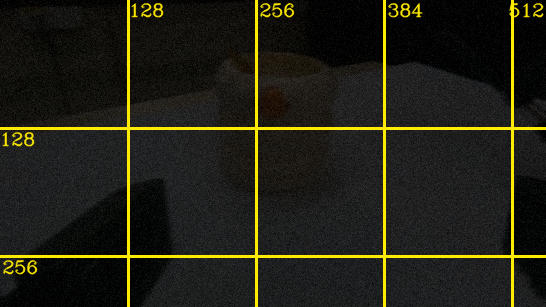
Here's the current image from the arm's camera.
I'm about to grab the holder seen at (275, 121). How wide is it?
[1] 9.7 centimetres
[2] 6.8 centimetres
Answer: 1
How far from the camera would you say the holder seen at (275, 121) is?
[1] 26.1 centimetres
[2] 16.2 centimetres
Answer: 1
